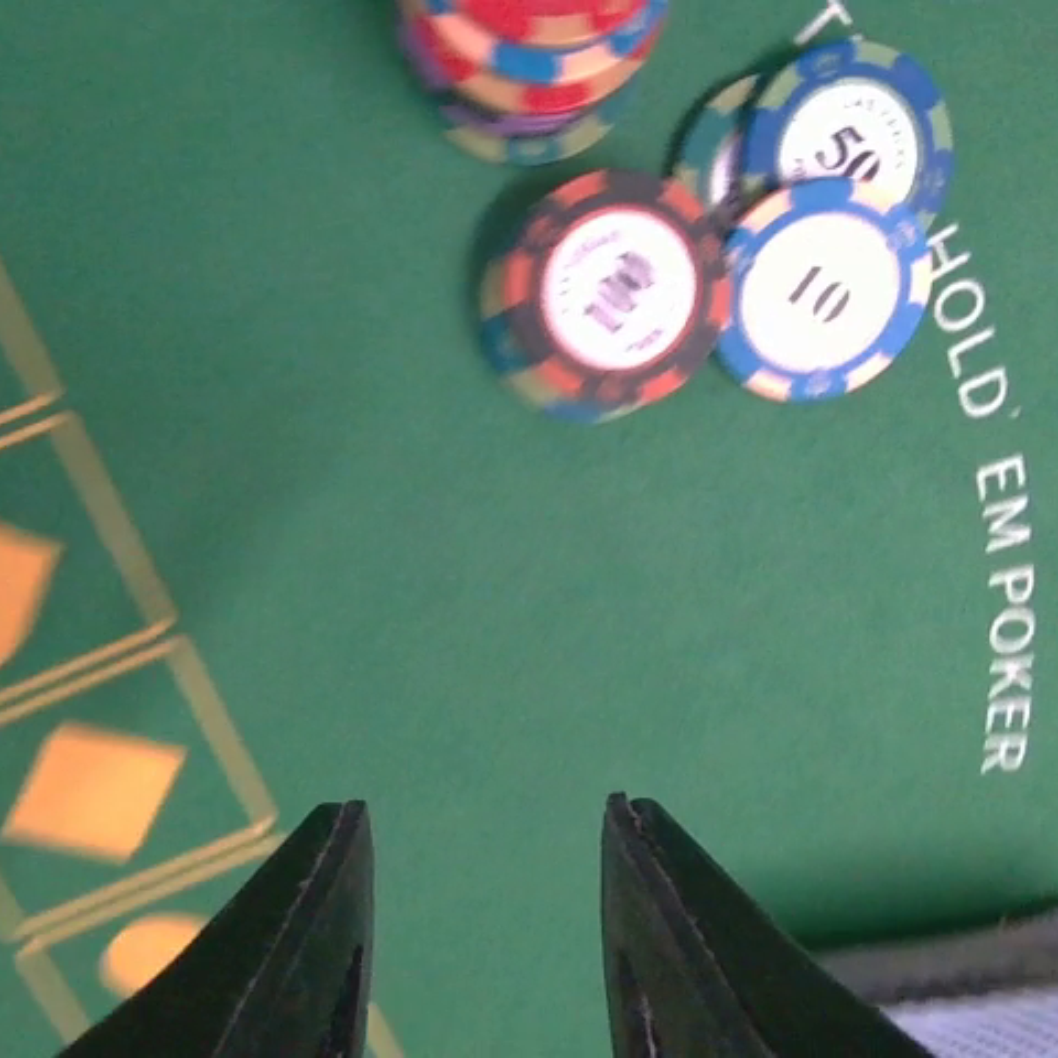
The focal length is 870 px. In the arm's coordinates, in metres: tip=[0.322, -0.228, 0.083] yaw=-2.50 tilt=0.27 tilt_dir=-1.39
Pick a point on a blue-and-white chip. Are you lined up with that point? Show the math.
Blue-and-white chip: at (829, 258)
Spot straight below the gripper: (439, 640)
Gap right in the image ≈ 0.070 m
Gap up in the image ≈ 0.071 m
Image right, in the arm's axes = (cos(yaw), sin(yaw)) = (cos(-2.50), sin(-2.50)) = (-0.801, -0.598)
Image up, in the arm's axes = (-sin(yaw), cos(yaw)) = (0.598, -0.801)
Move = gap right × image right + gap up × image up = 0.070 × (-0.801, -0.598) + 0.071 × (0.598, -0.801) = (-0.014, -0.099) m
Target = tip + move = (0.322, -0.228) + (-0.014, -0.099) = (0.308, -0.327) m
Distance to move = √((-0.014)² + (-0.099)²) = 0.100 m
Lined up (within 0.02 m)? 0.100 ≥ 0.02, so no
